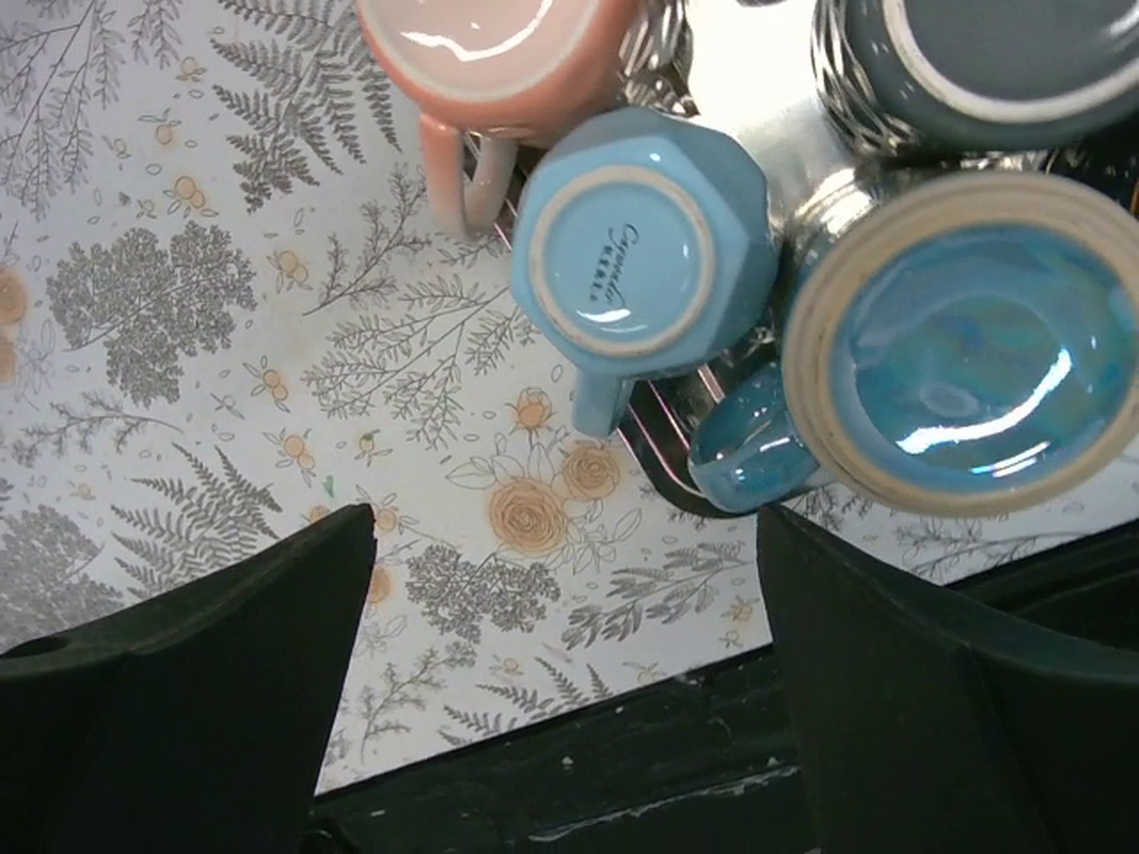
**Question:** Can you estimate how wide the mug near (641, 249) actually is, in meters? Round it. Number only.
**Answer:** 0.07

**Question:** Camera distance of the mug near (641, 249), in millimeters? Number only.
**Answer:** 173

